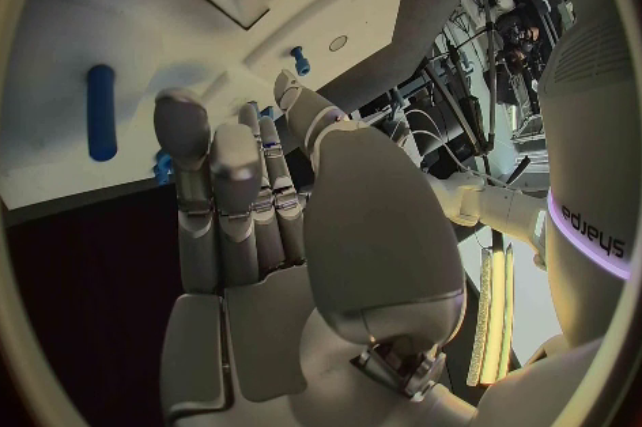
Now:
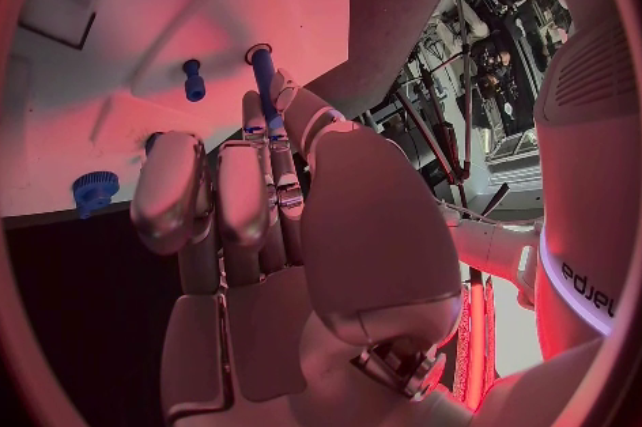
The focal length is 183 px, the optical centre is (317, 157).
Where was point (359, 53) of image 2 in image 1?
[399, 37]
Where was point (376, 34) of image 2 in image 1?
[413, 22]
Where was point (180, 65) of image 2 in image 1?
[289, 51]
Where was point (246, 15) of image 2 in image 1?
[339, 16]
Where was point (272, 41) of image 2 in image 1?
[349, 34]
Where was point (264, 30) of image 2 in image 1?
[345, 26]
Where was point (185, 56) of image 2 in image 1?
[295, 44]
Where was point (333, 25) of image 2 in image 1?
[386, 19]
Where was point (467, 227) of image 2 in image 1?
[489, 192]
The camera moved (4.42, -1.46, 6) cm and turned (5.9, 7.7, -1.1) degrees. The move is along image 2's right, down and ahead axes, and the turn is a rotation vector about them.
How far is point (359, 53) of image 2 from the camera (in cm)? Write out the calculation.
In image 1: (399, 37)
Lens distortion: too large to triangulate
Depth by eye ≈ 22.7 cm
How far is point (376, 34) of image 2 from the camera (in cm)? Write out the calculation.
In image 1: (413, 22)
Lens distortion: too large to triangulate
Depth by eye ≈ 20.1 cm
